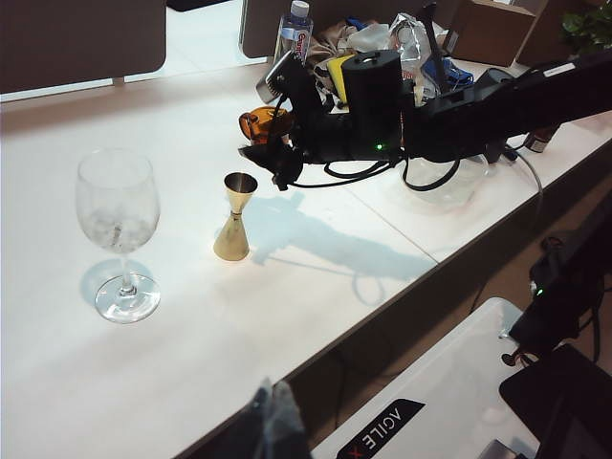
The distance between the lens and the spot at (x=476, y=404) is 55.3 cm.
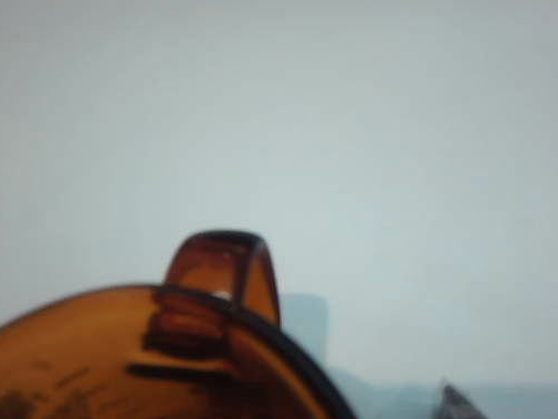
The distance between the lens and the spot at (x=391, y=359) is 11.4 cm.
